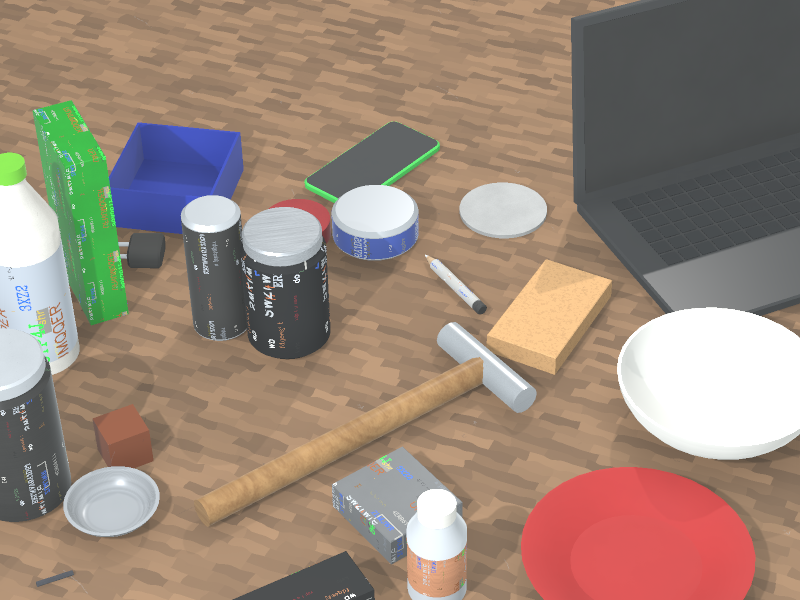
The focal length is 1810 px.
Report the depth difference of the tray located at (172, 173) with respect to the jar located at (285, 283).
0.9 feet
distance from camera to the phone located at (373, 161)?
6.2 feet
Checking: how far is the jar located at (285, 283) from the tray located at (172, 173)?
1.1 feet
